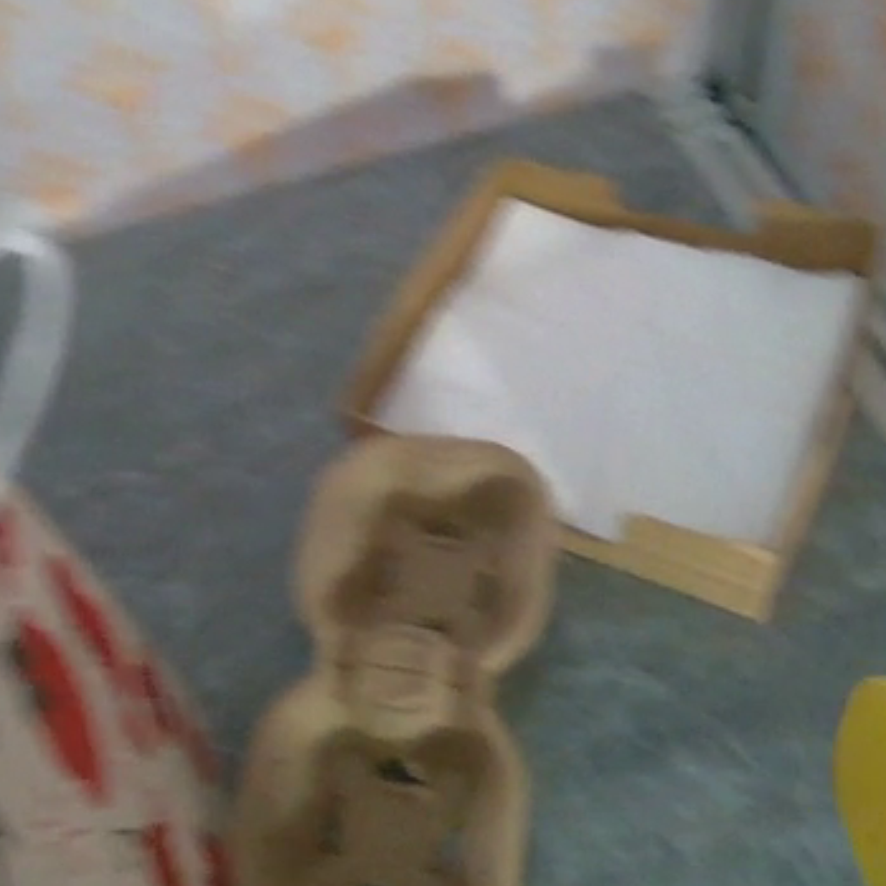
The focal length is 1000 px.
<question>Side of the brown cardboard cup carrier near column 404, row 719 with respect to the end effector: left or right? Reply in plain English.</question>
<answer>Measured against the claw, the brown cardboard cup carrier near column 404, row 719 lies right.</answer>
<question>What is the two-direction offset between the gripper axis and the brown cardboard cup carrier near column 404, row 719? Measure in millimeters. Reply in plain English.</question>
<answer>In the tool frame, pointing the fingers straight at the brown cardboard cup carrier near column 404, row 719 calls for a shift of 27 mm right and 227 mm down.</answer>
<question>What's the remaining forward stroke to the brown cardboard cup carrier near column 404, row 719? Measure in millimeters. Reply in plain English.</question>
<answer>The approach-axis offset between the TCP and the brown cardboard cup carrier near column 404, row 719 is 218 mm.</answer>
